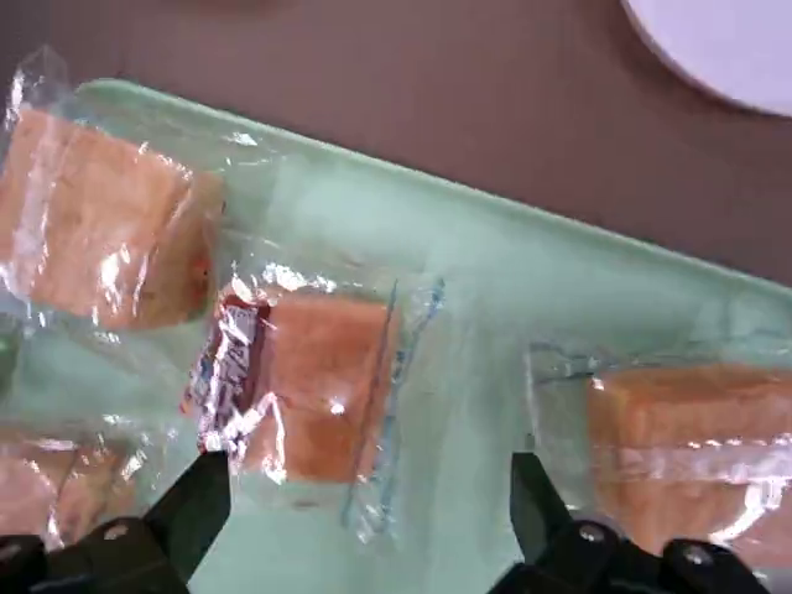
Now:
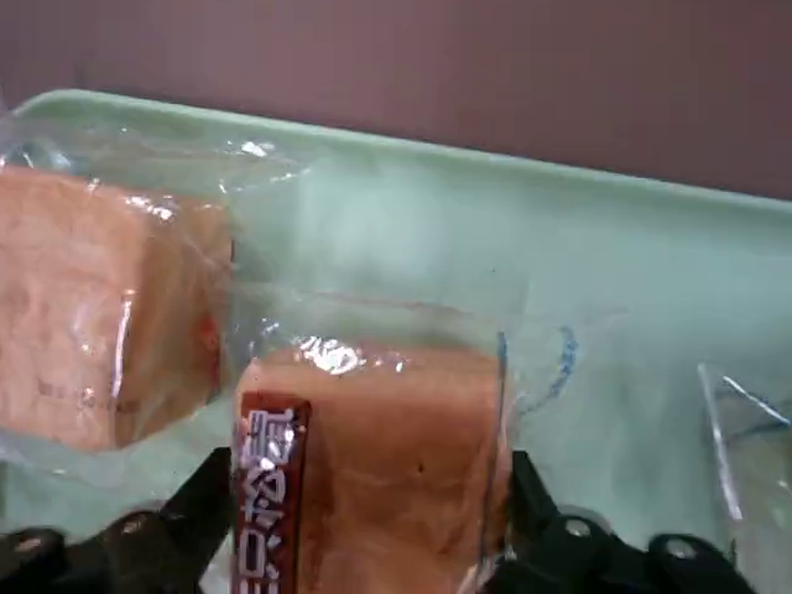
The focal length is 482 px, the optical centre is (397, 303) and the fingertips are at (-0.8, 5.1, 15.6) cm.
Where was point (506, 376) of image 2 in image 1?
[397, 311]
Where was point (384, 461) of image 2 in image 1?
[311, 350]
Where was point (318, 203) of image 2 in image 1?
[289, 182]
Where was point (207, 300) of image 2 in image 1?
[202, 239]
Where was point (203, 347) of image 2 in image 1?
[193, 276]
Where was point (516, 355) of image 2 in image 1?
[404, 295]
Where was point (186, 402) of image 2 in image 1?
[175, 315]
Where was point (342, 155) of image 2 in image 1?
[308, 153]
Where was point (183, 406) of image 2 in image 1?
[173, 317]
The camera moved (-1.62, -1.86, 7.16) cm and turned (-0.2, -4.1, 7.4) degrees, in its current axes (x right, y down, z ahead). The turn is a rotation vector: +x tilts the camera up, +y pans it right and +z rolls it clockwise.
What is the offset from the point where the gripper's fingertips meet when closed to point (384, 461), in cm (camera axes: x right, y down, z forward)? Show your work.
In image 1: (311, 350)
Lens distortion: small
Without the rotation = (311, 350) rotated by (0.2, 4.1, -7.4) degrees = (353, 356)
Parallax in y = 356 - 461 = -105 px
Pixels from centre = 356 - 303 = 53 px
Depth = (focal length * move down - pixels from centre * move ahead) / parallax = (482 * (-1.86) - 53 * 7.16) / (-105) = (-896.52 - 379.48) / (-105) = -1276 / (-105) = 12.2 cm
Right of the camera = (x - centre x) * depth / focal length = (384 - 397) * 12.2 / 482 = -0.3 cm
Down from the camera = (y - centre y) * depth / focal length = (461 - 303) * 12.2 / 482 = 4.0 cm
Offset = (right, down, depth) - fingertips = (-0.3, 4.0, 12.2) - (-0.8, 5.1, 15.6) = (0.5, -1.1, -3.4) cm
Between the fingers? maybe
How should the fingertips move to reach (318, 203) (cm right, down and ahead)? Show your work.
In image 1: (289, 182)
Lens distortion: small
Without the rotation = (289, 182) rotated by (0.2, 4.1, -7.4) degrees = (310, 194)
Parallax in y = 194 - 203 = -9 px, too small to triangulate
Depth by eye: about 16.1 cm
Right of the camera = (x - centre x) * depth / focal length = (318 - 397) * 16.1 / 482 = -2.6 cm
Down from the camera = (y - centre y) * depth / focal length = (203 - 303) * 16.1 / 482 = -3.3 cm
Offset = (right, down, depth) - fingertips = (-2.6, -3.3, 16.1) - (-0.8, 5.1, 15.6) = (-1.8, -8.4, 0.5) cm
Between the fingers? no
